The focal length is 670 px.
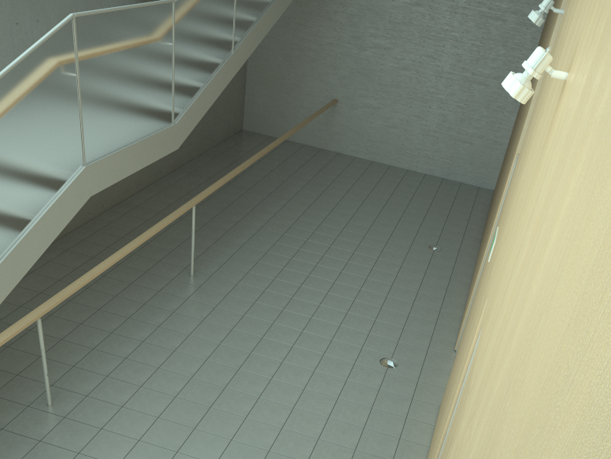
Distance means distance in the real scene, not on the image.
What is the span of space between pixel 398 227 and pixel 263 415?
5.02 metres

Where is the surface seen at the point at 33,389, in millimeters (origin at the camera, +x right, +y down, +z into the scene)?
(-2255, 1293, 5481)

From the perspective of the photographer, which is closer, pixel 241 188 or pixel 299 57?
pixel 241 188

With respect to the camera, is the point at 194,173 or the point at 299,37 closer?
the point at 194,173

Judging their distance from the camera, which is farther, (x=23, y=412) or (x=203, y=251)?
(x=203, y=251)

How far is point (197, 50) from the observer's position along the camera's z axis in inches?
283

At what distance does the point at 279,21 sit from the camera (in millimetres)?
12557

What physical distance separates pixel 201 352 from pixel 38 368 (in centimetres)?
143

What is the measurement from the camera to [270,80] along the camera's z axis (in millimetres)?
12909

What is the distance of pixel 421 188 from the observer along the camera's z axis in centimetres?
1181

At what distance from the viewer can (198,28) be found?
281 inches

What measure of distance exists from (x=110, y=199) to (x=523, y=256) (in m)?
7.75

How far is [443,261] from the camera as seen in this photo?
9119 millimetres

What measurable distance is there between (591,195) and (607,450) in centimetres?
67

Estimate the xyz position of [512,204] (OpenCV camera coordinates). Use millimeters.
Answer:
(1132, -130, 3800)

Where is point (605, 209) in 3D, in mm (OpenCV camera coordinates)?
(428, -28, 988)

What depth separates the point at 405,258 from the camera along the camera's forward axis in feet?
29.7

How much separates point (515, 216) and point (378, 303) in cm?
462

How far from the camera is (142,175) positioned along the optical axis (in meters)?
9.86

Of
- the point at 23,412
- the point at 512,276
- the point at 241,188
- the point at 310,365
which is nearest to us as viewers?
the point at 512,276

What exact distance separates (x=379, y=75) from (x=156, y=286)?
6458 millimetres

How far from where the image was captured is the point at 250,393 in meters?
5.81

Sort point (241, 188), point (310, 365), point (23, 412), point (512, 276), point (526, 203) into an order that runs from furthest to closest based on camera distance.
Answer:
point (241, 188), point (310, 365), point (23, 412), point (526, 203), point (512, 276)
